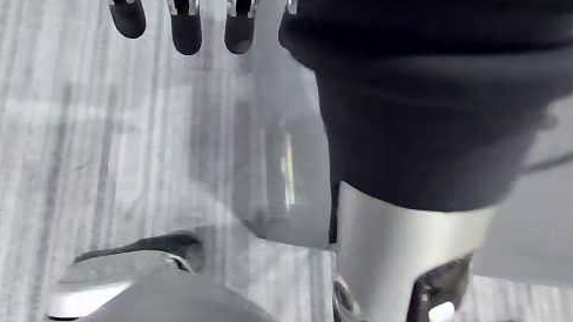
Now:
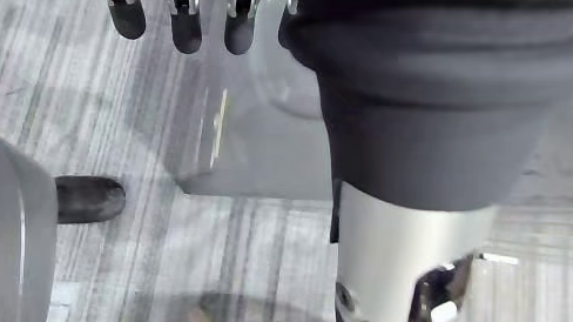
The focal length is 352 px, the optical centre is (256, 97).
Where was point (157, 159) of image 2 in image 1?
[226, 208]
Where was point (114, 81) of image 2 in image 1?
[172, 138]
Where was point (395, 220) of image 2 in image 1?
moved
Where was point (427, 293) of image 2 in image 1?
on the gripper
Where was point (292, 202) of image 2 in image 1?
hidden
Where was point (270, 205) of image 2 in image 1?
hidden
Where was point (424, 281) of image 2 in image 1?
on the gripper
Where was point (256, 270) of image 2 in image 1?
hidden
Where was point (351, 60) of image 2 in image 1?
on the gripper
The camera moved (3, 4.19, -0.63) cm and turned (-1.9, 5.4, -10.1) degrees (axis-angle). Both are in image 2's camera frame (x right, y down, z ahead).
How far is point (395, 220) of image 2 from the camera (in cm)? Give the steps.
Same point in image 1: it moved, so can't triangulate
Estimated depth ≈ 7.0 cm
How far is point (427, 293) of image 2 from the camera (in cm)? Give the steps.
Same point in image 1: it moves with the camera, so can't triangulate
Estimated depth ≈ 7.4 cm
